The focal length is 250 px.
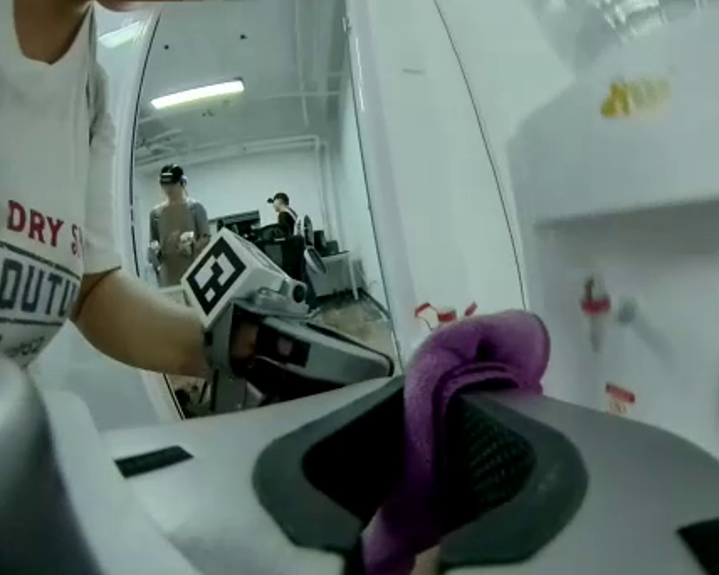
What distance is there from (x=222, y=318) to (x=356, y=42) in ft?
3.493

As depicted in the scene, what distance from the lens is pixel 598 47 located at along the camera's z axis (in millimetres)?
103

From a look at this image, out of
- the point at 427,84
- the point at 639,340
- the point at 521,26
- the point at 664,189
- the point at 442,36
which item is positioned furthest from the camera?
the point at 427,84

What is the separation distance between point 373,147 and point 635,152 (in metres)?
0.801

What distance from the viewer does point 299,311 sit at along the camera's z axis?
252 millimetres

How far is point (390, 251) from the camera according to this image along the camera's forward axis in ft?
2.648

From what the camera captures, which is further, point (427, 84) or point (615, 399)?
point (427, 84)

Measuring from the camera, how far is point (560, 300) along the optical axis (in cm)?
21.0

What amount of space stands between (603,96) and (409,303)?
2.474 feet

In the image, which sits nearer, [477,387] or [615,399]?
[477,387]

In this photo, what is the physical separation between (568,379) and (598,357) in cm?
5.7

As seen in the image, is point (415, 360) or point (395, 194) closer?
point (415, 360)

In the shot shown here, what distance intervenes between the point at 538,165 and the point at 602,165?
6.8cm

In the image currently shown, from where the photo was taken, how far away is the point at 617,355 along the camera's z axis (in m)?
0.163

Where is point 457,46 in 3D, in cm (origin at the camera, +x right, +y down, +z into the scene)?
(24.6, -70.8, 50.3)

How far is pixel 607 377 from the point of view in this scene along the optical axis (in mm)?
179

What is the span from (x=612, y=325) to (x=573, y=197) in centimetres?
13.0

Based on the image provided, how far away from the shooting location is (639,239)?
11.3 cm

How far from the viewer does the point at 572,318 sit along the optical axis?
20.4cm

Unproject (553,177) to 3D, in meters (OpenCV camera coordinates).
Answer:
(0.164, -0.093, 0.162)

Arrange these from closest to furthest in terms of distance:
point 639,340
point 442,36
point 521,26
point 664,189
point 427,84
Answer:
point 664,189 → point 639,340 → point 521,26 → point 442,36 → point 427,84

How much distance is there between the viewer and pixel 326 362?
0.609ft

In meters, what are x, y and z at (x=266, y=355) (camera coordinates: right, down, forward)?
(-0.071, 0.052, 0.198)
